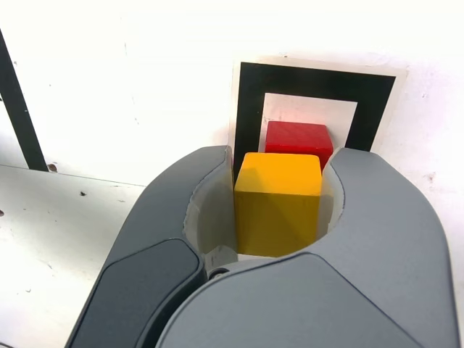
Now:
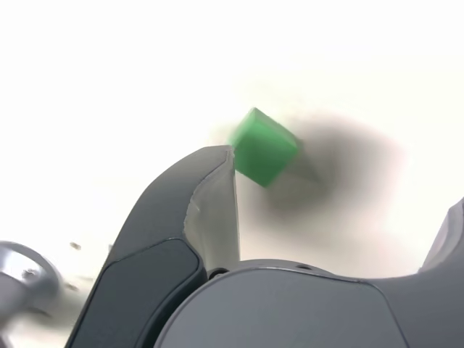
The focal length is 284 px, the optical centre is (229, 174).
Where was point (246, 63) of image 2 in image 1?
out of view
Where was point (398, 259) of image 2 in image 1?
out of view
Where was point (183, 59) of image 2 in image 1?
out of view
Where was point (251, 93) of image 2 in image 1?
out of view
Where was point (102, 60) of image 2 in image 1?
out of view
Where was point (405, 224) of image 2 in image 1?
out of view
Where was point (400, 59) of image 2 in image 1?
out of view
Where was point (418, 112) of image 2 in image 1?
out of view
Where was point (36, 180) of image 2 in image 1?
out of view
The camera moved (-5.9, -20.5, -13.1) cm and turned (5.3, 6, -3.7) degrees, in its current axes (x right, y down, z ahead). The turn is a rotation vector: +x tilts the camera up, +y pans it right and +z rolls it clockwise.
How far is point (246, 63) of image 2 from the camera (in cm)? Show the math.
In image 1: out of view, so can't triangulate
Estimated depth ≈ 21.5 cm
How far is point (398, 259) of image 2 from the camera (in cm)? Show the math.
In image 1: out of view, so can't triangulate
Estimated depth ≈ 27.9 cm
